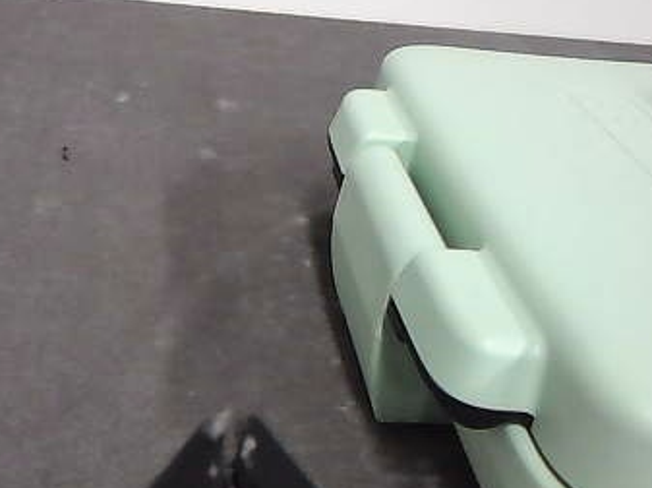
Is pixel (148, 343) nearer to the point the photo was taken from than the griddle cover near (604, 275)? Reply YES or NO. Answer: NO
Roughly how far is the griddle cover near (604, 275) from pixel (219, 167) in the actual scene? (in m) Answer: 0.252 m
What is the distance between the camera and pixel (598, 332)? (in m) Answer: 0.231 m
